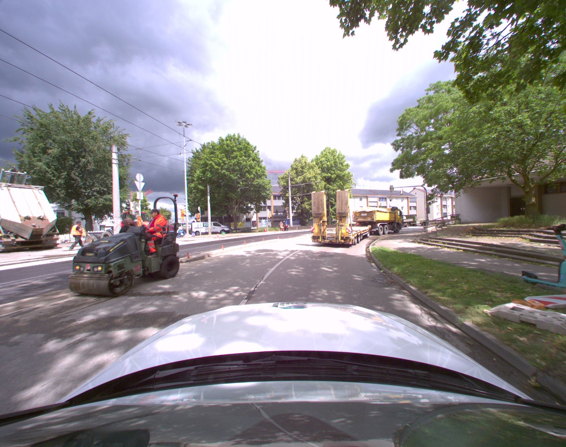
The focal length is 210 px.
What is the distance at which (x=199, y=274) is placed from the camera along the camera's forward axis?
644cm

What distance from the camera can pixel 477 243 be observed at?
30.8 ft

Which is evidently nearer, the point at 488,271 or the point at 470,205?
the point at 488,271

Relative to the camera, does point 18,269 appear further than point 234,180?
No

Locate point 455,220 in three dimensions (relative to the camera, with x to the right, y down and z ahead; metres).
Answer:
(16.96, -0.17, 21.31)

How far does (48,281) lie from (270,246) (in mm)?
9557

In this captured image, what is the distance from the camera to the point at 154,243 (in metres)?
5.82

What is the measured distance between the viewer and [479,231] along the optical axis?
1205cm

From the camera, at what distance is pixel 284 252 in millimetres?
11134

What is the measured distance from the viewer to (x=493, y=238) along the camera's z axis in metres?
10.1

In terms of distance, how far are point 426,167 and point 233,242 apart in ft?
65.6

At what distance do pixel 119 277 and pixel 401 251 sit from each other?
32.8 feet

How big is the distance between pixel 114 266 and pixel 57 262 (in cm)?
768

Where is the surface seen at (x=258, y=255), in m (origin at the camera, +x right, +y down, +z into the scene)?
(-1.37, 1.55, 10.19)

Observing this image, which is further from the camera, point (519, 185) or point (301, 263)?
point (519, 185)

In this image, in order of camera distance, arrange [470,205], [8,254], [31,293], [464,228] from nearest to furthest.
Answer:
[31,293] → [8,254] → [464,228] → [470,205]

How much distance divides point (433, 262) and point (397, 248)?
4.29 metres

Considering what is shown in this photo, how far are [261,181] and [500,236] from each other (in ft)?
78.3

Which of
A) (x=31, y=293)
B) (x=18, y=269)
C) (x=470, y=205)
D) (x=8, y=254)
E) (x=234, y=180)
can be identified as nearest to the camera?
(x=31, y=293)

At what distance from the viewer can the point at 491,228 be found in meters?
12.0

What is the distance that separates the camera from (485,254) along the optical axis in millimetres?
7946

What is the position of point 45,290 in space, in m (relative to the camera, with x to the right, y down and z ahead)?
(-5.61, 1.57, 4.92)

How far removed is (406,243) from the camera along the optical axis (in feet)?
42.1
